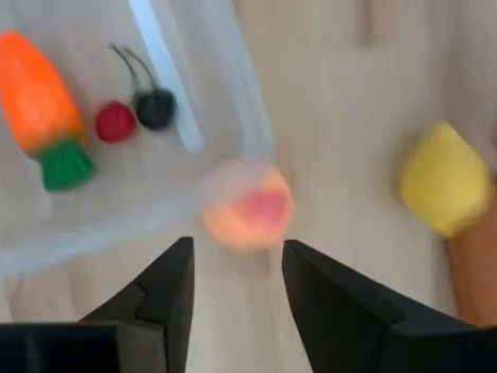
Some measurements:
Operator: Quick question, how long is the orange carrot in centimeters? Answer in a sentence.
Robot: From one end to the other, the orange carrot is roughly 9.0 cm.
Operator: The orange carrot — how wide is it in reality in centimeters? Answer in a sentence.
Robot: The width across the orange carrot works out to 3.6 cm.
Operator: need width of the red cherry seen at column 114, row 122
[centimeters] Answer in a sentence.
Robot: The span of the red cherry seen at column 114, row 122 from edge to edge is 2.2 cm.
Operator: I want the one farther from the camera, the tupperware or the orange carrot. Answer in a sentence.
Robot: Ranking the tupperware and the orange carrot by depth, the farther comes out as the tupperware.
